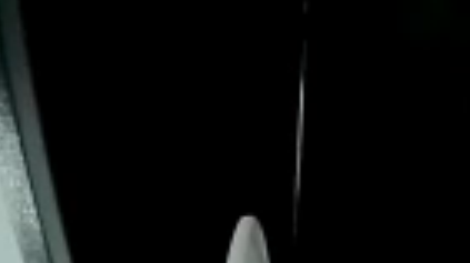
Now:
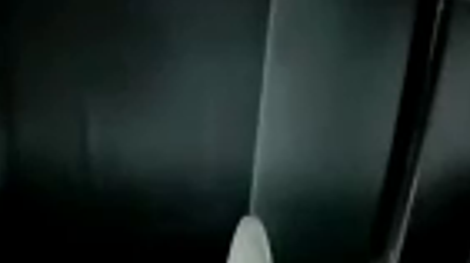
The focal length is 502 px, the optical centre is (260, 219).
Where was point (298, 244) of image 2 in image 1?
out of view
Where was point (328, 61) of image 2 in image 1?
out of view
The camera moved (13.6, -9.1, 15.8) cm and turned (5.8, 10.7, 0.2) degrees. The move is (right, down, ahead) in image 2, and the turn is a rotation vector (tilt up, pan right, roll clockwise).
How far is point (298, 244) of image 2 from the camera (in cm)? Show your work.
Match in image 1: out of view, so can't triangulate
Estimated depth ≈ 39.7 cm
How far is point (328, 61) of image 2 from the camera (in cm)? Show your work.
Match in image 1: out of view, so can't triangulate
Estimated depth ≈ 34.8 cm
